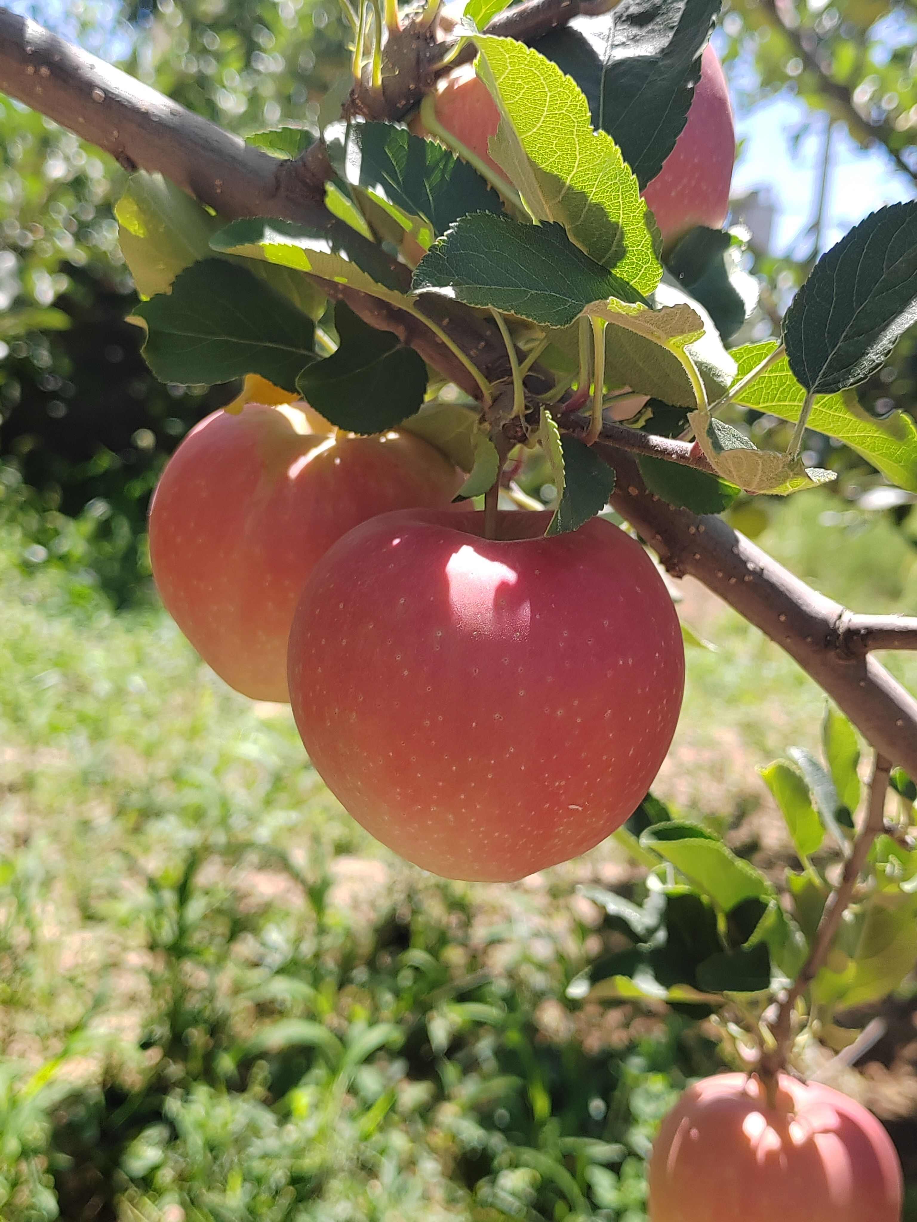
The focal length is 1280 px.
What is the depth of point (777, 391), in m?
0.26
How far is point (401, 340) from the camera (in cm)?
31.5
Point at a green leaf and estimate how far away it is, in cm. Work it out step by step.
Pixel: (567, 160)
Opposite edges: (482, 35), (651, 290)
Size in pixels = √((651 - 482)² + (290 - 35)²) = 306 px
Physical size ≈ 5.6 cm
Depth = focal length · physical size / size in pixels = 1280 · 5.6 / 306 = 23.4 cm
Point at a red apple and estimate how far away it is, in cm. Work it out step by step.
Pixel: (487, 686)
Opposite edges: (289, 660), (678, 715)
Size in pixels = √((678 - 289)² + (715 - 660)²) = 393 px
Physical size ≈ 8.4 cm
Depth = focal length · physical size / size in pixels = 1280 · 8.4 / 393 = 27.4 cm
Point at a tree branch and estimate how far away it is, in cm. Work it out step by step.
Pixel: (834, 910)
Opposite edges: (770, 1069), (890, 764)
Size in pixels = √((890 - 770)² + (1069 - 764)²) = 328 px
Physical size ≈ 10.6 cm
Depth = focal length · physical size / size in pixels = 1280 · 10.6 / 328 = 41.4 cm
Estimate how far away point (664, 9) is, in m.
0.27
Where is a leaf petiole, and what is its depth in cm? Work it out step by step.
Pixel: (512, 365)
Opposite edges: (498, 311), (521, 417)
Size in pixels = √((521 - 498)² + (417 - 311)²) = 108 px
Physical size ≈ 2.4 cm
Depth = focal length · physical size / size in pixels = 1280 · 2.4 / 108 = 28.4 cm
